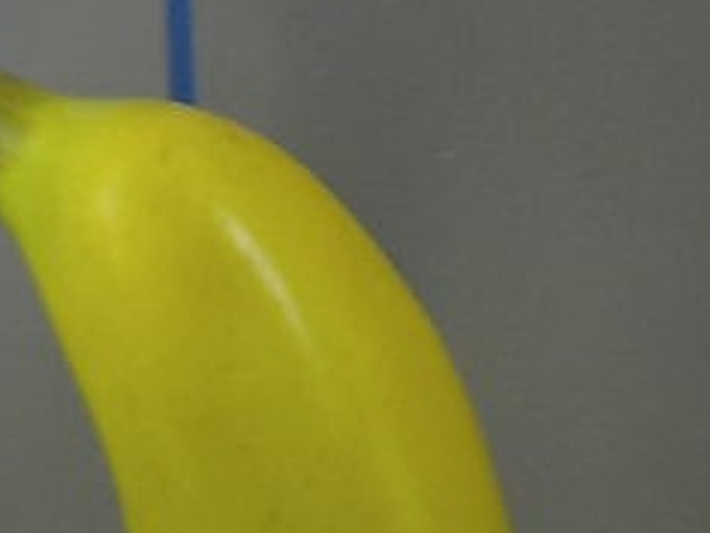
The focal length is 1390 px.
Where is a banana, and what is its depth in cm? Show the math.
Position in the image: (269, 386)
Edges: (115, 477), (445, 346)
Size in the image = sqrt((445 - 115)^2 + (477 - 346)^2) = 355 px
Physical size: about 3.7 cm
Distance = focal length * physical size / size in the image = 1390 * 3.7 / 355 = 14.5 cm
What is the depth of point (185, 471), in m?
0.141
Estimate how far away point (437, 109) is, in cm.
41.7
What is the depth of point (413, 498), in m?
0.133
